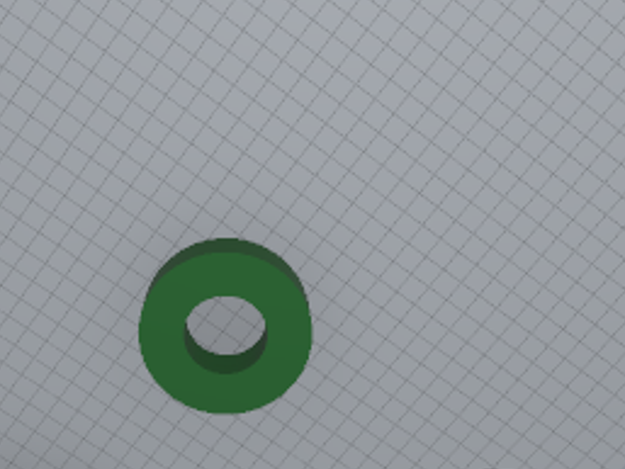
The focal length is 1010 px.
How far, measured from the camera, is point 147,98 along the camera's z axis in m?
0.375

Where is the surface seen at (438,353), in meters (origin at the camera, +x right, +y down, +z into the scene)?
(0.051, 0.048, 0.411)

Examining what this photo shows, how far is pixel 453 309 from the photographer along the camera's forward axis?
40.7cm

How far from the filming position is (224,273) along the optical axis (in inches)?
14.81

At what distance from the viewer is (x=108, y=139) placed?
0.379 metres

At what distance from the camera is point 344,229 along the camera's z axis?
39.4cm

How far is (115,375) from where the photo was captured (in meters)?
0.405

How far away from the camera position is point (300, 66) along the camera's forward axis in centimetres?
37.6

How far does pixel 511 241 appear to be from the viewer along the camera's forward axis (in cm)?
40.0

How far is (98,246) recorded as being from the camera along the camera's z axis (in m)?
0.390
